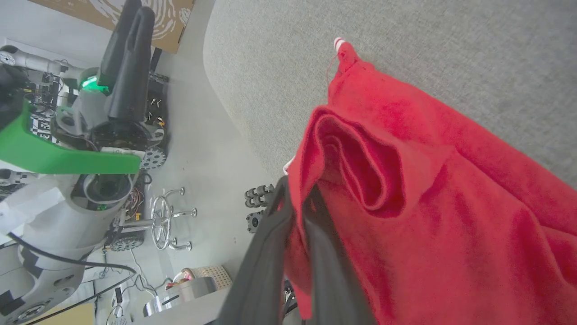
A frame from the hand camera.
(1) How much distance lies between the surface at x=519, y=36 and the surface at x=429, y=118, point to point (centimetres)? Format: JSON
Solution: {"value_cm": 6.3}
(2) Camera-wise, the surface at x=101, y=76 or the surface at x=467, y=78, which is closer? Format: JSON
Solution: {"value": "surface at x=467, y=78"}
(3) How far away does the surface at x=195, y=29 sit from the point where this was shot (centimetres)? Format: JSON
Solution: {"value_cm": 168.4}
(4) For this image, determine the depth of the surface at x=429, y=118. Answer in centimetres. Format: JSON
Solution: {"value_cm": 13.0}
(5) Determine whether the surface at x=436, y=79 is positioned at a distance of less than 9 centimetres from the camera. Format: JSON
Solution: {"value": false}
